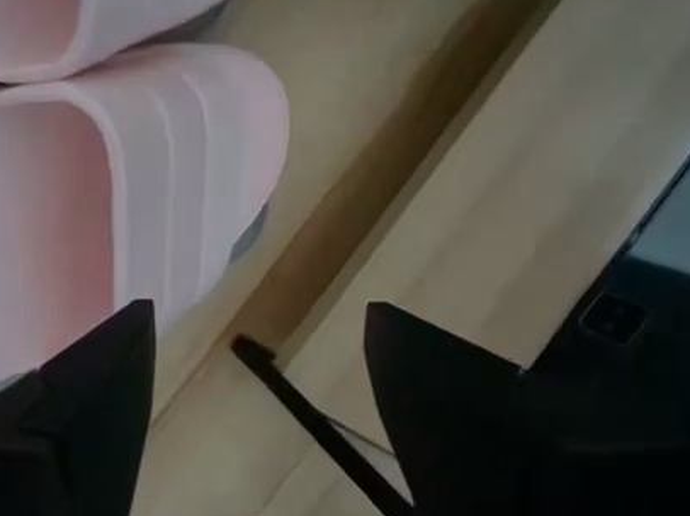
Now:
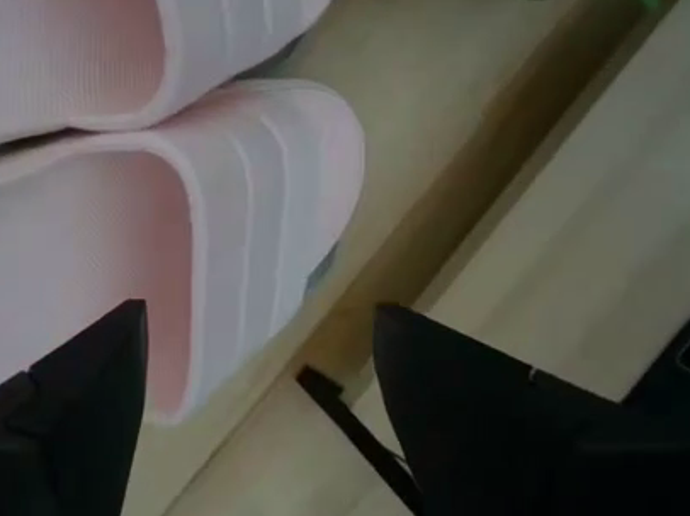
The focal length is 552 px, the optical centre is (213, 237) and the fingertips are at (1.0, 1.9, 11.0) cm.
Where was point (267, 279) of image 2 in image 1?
[192, 236]
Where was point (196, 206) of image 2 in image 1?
[115, 157]
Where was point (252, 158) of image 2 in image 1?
[173, 116]
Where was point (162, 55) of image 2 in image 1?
[76, 5]
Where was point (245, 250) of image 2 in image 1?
[168, 205]
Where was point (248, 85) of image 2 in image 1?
[169, 48]
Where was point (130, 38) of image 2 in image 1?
out of view
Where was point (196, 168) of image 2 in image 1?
[115, 122]
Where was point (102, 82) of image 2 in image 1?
[16, 33]
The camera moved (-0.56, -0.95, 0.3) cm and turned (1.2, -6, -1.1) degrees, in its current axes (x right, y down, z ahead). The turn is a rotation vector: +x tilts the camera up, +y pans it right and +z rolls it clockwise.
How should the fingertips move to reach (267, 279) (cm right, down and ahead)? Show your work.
In image 1: (192, 236)
Lens distortion: small
Without the rotation = (192, 236) rotated by (-1.2, 6, 1.1) degrees = (250, 248)
Parallax in y = 248 - 279 = -31 px
Pixels from centre = 248 - 237 = 11 px
Depth = (focal length · move down - pixels from centre · move ahead) / parallax = (552 · (-0.95) - 11 · 0.3) / (-31) = (-524.4 - 3.3) / (-31) = -527.7 / (-31) = 17.0 cm
Right of the camera = (x - centre x) · depth / focal length = (267 - 213) · 17.0 / 552 = 1.7 cm
Down from the camera = (y - centre y) · depth / focal length = (279 - 237) · 17.0 / 552 = 1.3 cm
Offset = (right, down, depth) - fingertips = (1.7, 1.3, 17.0) - (1.0, 1.9, 11.0) = (0.7, -0.6, 6.0) cm
Is that point where the fingertips would close? no
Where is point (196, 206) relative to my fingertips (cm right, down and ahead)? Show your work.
In image 1: (115, 157)
Lens distortion: small
Without the rotation = (115, 157) rotated by (-1.2, 6, 1.1) degrees = (175, 168)
Parallax in y = 168 - 206 = -38 px
Pixels from centre = 168 - 237 = -69 px
Depth = (focal length · move down - pixels from centre · move ahead) / parallax = (552 · (-0.95) - (-69) · 0.3) / (-38) = (-524.4 - (-20.7)) / (-38) = -503.7 / (-38) = 13.3 cm
Right of the camera = (x - centre x) · depth / focal length = (196 - 213) · 13.3 / 552 = -0.4 cm
Down from the camera = (y - centre y) · depth / focal length = (206 - 237) · 13.3 / 552 = -0.7 cm
Offset = (right, down, depth) - fingertips = (-0.4, -0.7, 13.3) - (1.0, 1.9, 11.0) = (-1.4, -2.6, 2.3) cm
Is that point where the fingertips would close? no
